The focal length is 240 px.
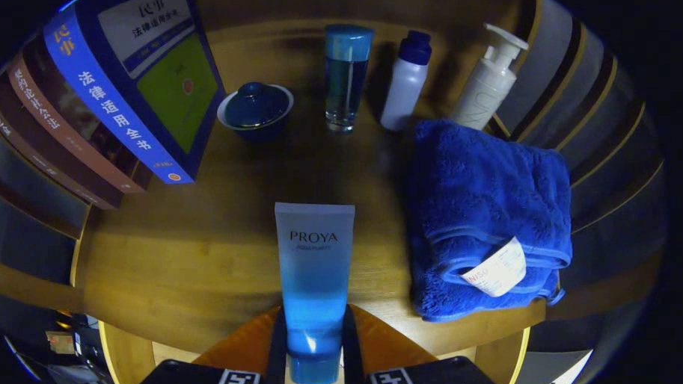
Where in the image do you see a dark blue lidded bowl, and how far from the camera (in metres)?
(255, 109), 0.219 metres

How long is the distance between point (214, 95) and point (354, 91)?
180mm

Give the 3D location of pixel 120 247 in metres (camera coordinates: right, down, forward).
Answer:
(-0.232, 0.062, 0.174)

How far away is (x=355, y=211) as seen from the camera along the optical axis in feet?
0.72

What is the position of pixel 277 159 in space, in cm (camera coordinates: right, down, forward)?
(-6.5, -3.9, 24.2)

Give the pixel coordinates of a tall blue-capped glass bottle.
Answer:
(347, 75)

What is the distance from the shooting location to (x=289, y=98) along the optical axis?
0.764 feet

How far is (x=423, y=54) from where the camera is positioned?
181 mm

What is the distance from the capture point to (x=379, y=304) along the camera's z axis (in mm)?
178

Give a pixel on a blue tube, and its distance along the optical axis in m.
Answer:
[314, 277], 0.108 m

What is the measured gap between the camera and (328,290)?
0.359 feet

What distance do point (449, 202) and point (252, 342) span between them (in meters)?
0.15

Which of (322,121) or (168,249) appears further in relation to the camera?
(322,121)

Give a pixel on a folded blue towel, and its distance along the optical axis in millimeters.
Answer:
(488, 209), 156 millimeters

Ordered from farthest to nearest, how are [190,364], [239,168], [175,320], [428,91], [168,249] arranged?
[428,91] > [239,168] > [168,249] > [175,320] > [190,364]

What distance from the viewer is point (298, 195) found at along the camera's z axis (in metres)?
0.22

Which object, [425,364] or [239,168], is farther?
[239,168]

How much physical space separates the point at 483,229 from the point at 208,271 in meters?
0.22

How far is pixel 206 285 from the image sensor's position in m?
0.17

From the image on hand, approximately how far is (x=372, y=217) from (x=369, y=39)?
178mm

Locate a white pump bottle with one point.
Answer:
[491, 78]

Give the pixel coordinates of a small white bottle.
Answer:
(405, 81)

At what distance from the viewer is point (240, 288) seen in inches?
6.87
